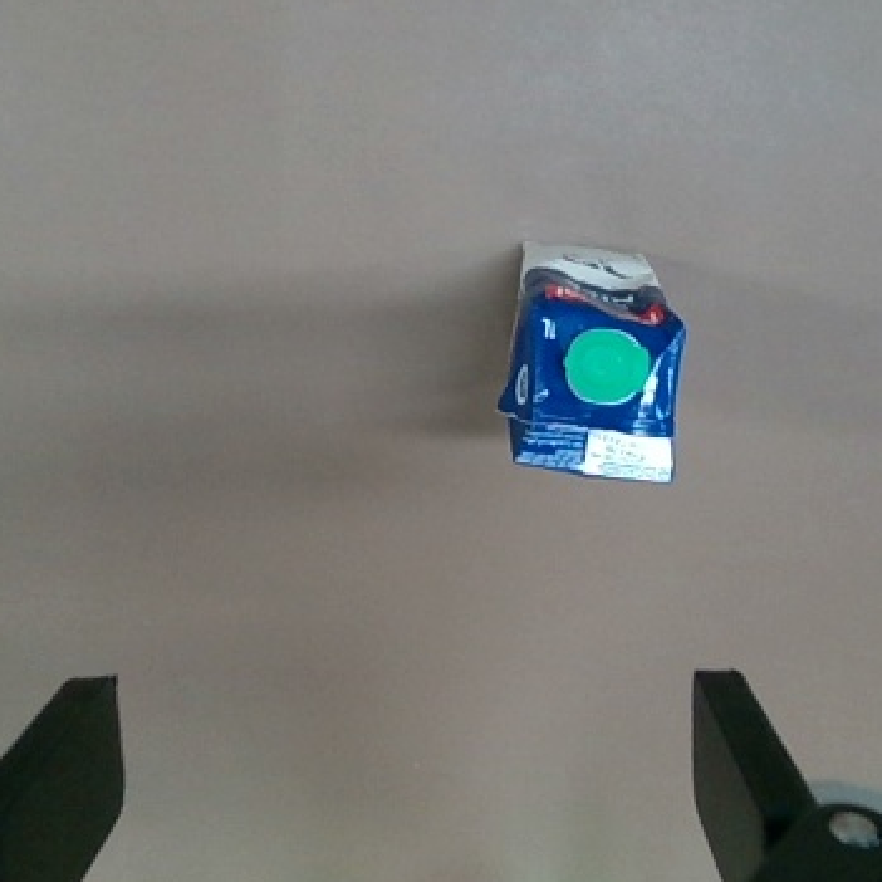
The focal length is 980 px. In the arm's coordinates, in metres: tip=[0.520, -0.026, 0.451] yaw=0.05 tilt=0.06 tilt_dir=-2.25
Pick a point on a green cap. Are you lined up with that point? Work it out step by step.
Green cap: at (606, 363)
Where the gripper would land: (477, 312)
Offset right in the picture ≈ 0.060 m
Offset up in the picture ≈ 0.007 m (as if seen from straight overhead; perspective puts the point's pixel below the landing spot)
Picture right, in the arm's axes = (cos(yaw), sin(yaw)) = (cos(0.05), sin(0.05)) = (0.999, 0.050)
Picture up, in the arm's axes = (-sin(yaw), cos(yaw)) = (-0.050, 0.999)
Move = offset right × picture right + offset up × picture up = 0.060 × (0.999, 0.050) + 0.007 × (-0.050, 0.999) = (0.060, 0.010) m
New position = tip + move = (0.520, -0.026) + (0.060, 0.010) = (0.580, -0.016) m
Length of the move = √(0.060² + 0.010²) = 0.061 m
Lined up (within 0.02 m)? 0.061 ≥ 0.02, so no
